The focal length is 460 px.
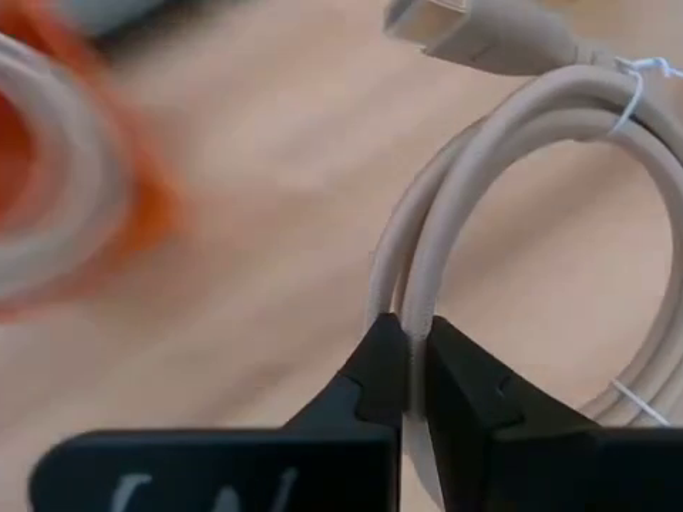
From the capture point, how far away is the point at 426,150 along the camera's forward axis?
0.321m

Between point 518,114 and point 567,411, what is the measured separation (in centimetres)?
6.2

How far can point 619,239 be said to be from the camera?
314 millimetres

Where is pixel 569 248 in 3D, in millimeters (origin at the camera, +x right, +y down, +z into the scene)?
(160, -6, 312)

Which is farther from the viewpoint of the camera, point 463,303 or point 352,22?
point 352,22

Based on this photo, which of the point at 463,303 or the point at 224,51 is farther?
the point at 224,51

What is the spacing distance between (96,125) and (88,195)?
0.038 meters

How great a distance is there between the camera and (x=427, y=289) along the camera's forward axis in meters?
0.096

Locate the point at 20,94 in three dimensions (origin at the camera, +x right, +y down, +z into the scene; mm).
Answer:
(-150, -76, 225)

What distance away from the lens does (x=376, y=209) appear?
1.026 ft

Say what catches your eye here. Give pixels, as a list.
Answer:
- coiled beige cable (568, 256)

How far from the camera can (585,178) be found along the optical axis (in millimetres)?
321

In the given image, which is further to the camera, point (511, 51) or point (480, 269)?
point (480, 269)

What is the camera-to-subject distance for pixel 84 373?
0.950 ft

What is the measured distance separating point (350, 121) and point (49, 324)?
0.233m

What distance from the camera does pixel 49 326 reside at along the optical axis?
0.963 feet

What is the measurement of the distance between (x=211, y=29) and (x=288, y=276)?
0.184 m

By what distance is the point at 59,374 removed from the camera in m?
0.289
